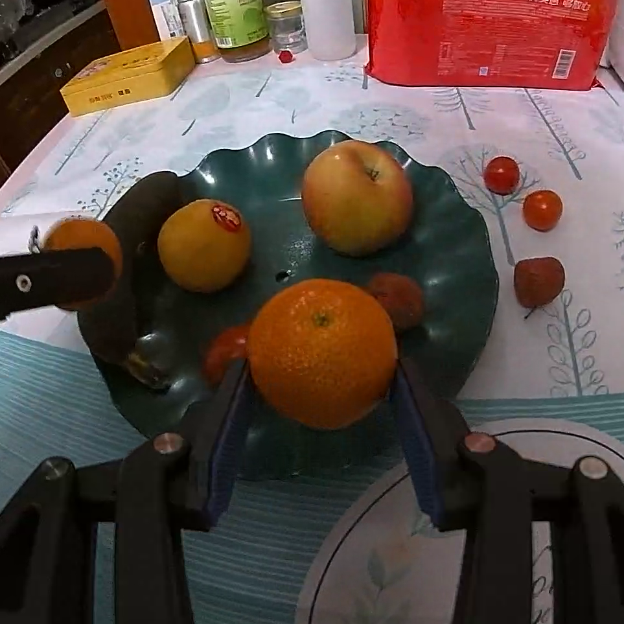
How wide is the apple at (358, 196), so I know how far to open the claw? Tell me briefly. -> I'd say 6.2 cm.
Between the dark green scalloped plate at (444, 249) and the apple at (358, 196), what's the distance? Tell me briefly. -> It's about 6.6 cm.
